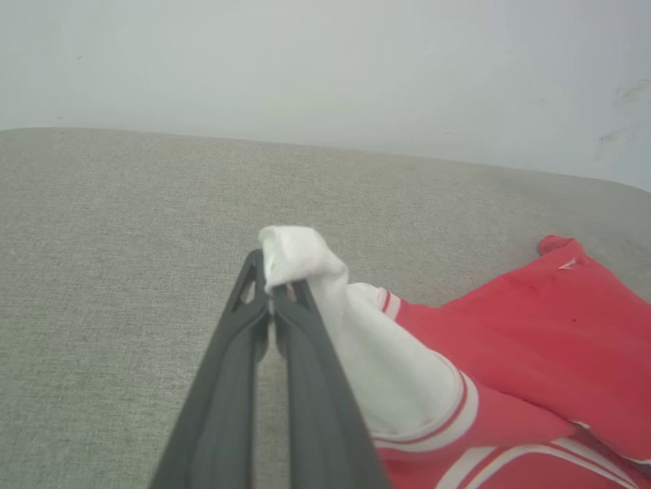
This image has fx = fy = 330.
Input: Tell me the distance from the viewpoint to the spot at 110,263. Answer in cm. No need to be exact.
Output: In camera coordinates, the spot at 110,263 has a depth of 24 centimeters.
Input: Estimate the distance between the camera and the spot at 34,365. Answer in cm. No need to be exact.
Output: In camera coordinates, the spot at 34,365 has a depth of 18 centimeters.
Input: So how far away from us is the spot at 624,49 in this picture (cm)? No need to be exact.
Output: The depth of the spot at 624,49 is 63 centimeters.
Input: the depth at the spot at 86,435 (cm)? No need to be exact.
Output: The range from the camera to the spot at 86,435 is 17 centimeters.
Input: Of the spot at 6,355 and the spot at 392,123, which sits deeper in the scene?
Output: When the spot at 6,355 and the spot at 392,123 are compared by camera distance, the farther is the spot at 392,123.
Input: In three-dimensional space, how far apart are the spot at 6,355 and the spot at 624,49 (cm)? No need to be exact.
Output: A string stretched from the spot at 6,355 to the spot at 624,49 would measure 98 centimeters.
